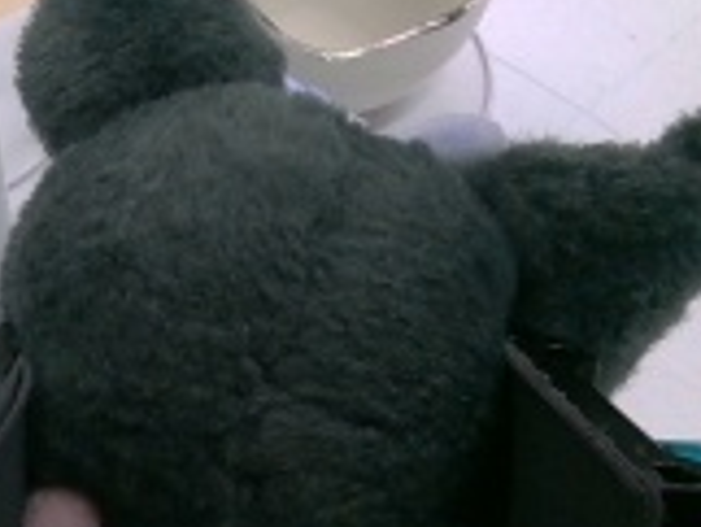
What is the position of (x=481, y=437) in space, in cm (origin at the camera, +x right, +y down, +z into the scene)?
(1.2, 1.6, 9.0)

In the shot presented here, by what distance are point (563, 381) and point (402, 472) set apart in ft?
0.06

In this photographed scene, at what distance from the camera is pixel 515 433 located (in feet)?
0.29

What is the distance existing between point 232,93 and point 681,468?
51 millimetres

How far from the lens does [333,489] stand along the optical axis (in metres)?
0.08

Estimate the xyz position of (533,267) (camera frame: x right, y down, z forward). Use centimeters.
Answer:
(1.7, 0.1, 9.8)

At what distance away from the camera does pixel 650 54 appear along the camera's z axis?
1.434ft

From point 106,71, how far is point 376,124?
27.6 centimetres

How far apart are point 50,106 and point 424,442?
0.165 feet

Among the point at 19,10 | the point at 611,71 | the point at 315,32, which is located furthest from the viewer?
the point at 611,71

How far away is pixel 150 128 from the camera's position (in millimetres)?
89

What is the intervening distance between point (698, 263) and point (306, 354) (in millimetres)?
39

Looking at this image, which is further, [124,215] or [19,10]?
[19,10]

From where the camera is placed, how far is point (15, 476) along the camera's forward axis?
77 mm

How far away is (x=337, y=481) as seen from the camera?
81 millimetres

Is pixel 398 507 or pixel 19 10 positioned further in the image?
pixel 19 10

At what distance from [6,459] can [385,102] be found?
0.905ft

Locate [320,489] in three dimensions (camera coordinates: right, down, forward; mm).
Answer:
(-3, 19, 80)

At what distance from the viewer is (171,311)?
8.0 centimetres

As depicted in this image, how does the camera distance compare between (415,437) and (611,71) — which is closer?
(415,437)

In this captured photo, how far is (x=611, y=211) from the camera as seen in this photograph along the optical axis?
0.314ft

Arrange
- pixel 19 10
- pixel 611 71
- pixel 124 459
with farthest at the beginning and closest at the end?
1. pixel 611 71
2. pixel 19 10
3. pixel 124 459

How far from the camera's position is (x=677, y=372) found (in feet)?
1.10
